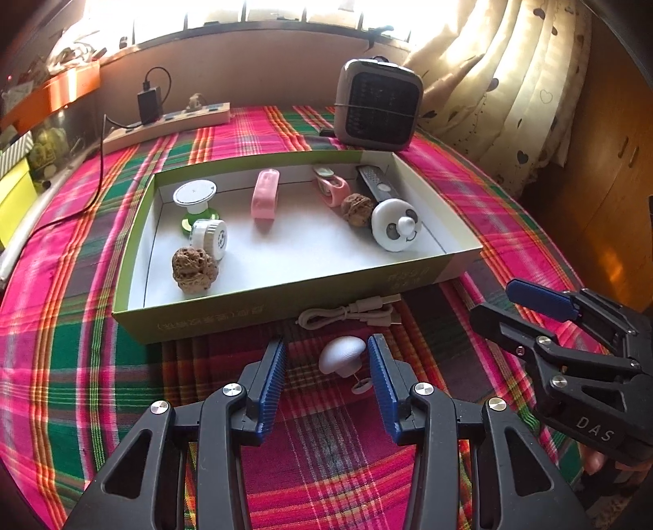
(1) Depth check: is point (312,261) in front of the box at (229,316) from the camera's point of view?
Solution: No.
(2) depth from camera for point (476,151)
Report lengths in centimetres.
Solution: Around 60.0 cm.
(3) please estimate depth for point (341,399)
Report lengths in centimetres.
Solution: Looks like 12.0 cm.
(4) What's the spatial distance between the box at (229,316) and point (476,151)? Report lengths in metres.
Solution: It comes to 0.812 m.
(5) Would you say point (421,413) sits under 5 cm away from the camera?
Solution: No.
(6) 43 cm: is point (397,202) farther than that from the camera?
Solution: No.
